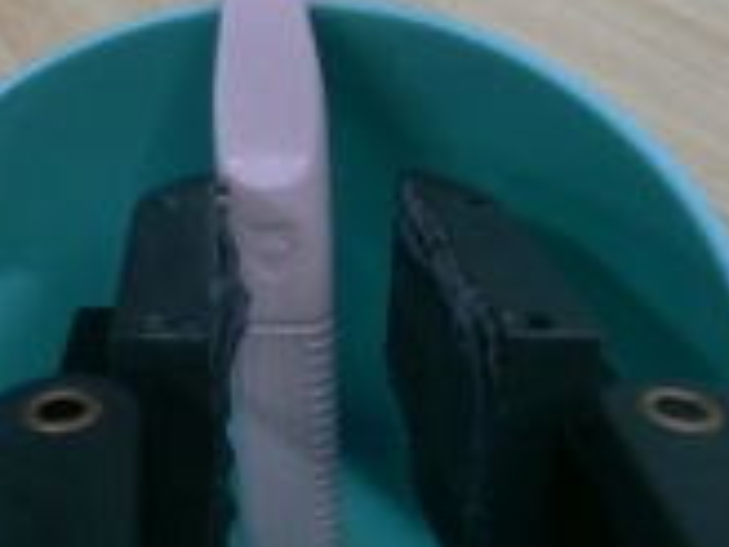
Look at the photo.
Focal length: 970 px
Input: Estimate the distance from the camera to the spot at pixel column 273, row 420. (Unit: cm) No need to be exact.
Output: 9
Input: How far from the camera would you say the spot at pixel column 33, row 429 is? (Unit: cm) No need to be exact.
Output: 7
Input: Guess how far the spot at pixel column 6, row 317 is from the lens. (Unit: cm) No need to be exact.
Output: 12
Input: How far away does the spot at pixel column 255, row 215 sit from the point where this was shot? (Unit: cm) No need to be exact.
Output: 9
